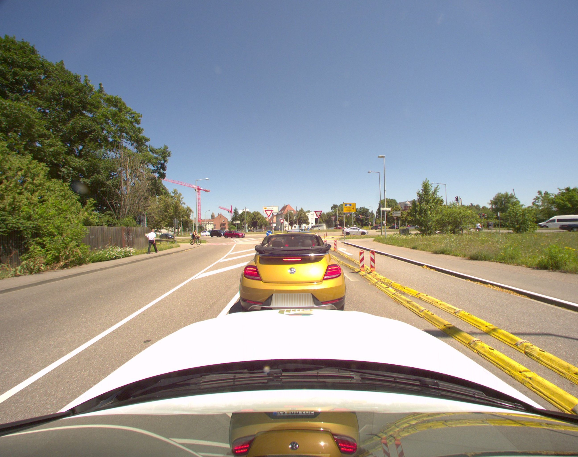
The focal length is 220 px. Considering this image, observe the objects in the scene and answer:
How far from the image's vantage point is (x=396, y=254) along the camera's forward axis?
11.1 m

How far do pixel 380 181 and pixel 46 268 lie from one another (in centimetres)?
3442

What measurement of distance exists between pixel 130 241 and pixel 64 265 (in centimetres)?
639

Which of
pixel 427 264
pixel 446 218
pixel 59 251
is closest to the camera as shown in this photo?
pixel 427 264

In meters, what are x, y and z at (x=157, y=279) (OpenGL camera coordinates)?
(-4.45, -1.70, -7.11)

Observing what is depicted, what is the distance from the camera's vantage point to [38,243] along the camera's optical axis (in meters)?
9.52

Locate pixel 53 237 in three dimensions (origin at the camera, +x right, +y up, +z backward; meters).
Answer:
(-10.92, -0.45, -9.86)

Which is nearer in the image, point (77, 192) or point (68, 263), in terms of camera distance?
point (68, 263)

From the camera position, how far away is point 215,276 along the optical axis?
721 cm

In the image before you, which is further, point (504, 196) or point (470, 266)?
point (504, 196)

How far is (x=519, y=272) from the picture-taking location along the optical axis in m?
6.24

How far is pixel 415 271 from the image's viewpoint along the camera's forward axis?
24.0 feet

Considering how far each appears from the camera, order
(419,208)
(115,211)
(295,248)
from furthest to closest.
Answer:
(419,208), (115,211), (295,248)

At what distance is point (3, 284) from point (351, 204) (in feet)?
82.6

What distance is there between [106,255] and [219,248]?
8.15 meters

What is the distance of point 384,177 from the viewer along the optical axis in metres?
20.7

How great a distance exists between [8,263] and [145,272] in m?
5.32

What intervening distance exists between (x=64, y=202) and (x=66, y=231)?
119 inches

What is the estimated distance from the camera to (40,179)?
11530 millimetres

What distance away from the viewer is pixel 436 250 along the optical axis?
10.8 m

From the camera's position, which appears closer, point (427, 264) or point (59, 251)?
point (427, 264)

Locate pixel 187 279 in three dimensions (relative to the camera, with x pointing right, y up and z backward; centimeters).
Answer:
(-335, -164, -690)

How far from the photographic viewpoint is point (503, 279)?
5.65 meters
